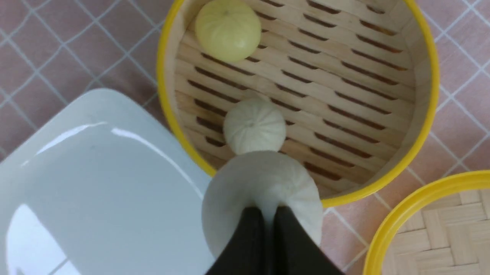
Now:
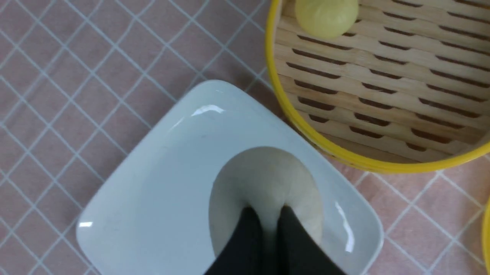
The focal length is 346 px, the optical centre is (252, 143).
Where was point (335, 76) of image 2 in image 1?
[235, 100]
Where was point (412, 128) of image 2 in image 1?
[304, 161]
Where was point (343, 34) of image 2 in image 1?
[247, 59]
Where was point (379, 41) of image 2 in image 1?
[283, 70]
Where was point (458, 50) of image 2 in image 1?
[357, 88]
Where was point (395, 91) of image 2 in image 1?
[292, 123]
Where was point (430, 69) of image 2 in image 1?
[328, 105]
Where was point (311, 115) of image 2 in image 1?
[207, 137]
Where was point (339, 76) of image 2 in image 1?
[239, 101]
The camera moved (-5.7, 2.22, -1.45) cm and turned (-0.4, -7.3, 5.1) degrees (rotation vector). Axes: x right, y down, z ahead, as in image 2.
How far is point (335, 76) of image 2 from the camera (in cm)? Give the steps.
Match in image 1: (235, 100)
Lens distortion: small
With the camera's turn undone = (235, 100) rotated by (0.4, 7.3, -5.1) degrees = (275, 97)
Parallax in x = 275 - 335 = -60 px
Pixels from centre = 275 - 252 = 23 px
Depth = (focal length * move right - pixels from centre * move ahead) / parallax = (346 * (-5.7) - 23 * (-1.45)) / (-60) = (-1972.2 - (-33.35)) / (-60) = -1938.85 / (-60) = 32.3 cm
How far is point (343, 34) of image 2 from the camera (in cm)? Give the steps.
Match in image 1: (247, 59)
Lens distortion: small
With the camera's turn undone = (247, 59) rotated by (0.4, 7.3, -5.1) degrees = (284, 55)
Parallax in x = 284 - 343 = -59 px
Pixels from centre = 284 - 252 = 32 px
Depth = (focal length * move right - pixels from centre * move ahead) / parallax = (346 * (-5.7) - 32 * (-1.45)) / (-59) = (-1972.2 - (-46.4)) / (-59) = -1925.8 / (-59) = 32.6 cm
